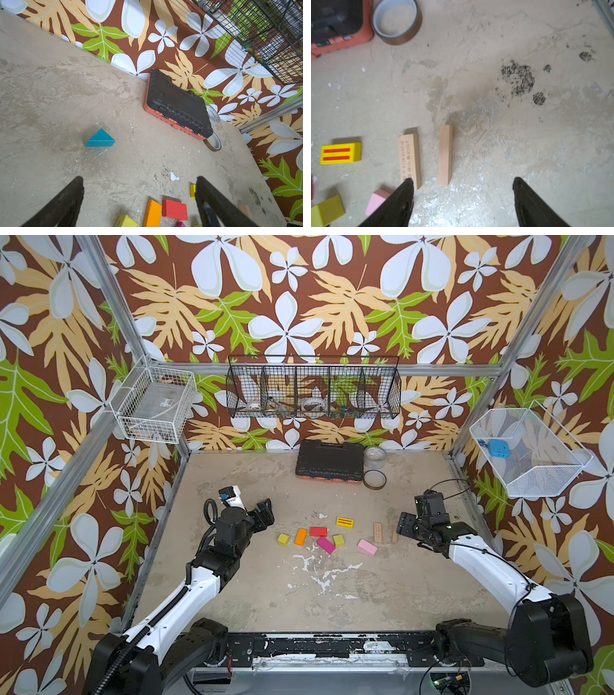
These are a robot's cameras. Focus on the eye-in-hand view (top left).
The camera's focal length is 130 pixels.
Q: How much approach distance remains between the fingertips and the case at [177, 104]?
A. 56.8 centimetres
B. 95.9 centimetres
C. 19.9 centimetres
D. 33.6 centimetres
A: D.
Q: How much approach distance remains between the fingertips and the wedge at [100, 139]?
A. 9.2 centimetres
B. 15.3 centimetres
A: B.
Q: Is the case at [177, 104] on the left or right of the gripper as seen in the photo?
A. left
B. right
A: B.
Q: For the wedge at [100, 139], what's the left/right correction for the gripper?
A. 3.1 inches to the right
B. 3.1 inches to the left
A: B.
